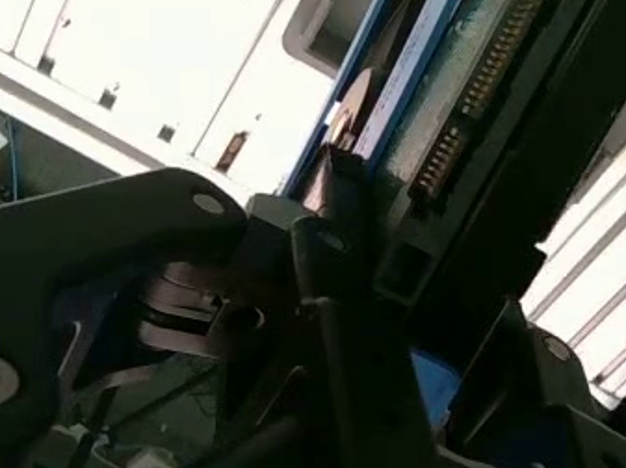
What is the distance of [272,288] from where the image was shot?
11.6 cm

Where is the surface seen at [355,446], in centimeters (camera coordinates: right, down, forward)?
(0.4, 2.2, 7.4)

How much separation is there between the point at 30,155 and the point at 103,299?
141.6cm

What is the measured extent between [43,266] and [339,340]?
0.035 metres

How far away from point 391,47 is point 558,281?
34.7 centimetres

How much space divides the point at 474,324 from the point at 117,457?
1784mm

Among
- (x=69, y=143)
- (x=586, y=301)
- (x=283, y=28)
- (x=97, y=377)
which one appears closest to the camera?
(x=97, y=377)

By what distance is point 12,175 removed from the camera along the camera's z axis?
1.423m

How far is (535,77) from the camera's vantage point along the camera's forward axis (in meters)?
0.115

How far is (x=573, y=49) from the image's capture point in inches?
4.47

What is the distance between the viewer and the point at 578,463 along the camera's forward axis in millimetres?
89

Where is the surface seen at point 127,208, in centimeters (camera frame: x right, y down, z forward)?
(-2.5, -0.3, 10.2)

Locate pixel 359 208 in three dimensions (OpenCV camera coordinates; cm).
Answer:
(0.9, -0.5, 13.8)

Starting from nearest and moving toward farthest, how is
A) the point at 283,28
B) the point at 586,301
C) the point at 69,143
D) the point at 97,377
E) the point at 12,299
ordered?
the point at 12,299
the point at 97,377
the point at 283,28
the point at 69,143
the point at 586,301

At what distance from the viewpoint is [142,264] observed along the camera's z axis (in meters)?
0.098

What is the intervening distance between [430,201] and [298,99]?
1.126ft

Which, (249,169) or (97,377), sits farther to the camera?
(249,169)

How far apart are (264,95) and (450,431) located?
1.166ft

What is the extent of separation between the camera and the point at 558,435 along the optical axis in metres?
0.096

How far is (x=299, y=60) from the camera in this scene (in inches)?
17.10

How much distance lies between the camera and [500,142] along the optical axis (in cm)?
11.7

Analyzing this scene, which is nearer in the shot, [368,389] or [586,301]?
[368,389]

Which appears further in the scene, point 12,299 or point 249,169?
point 249,169
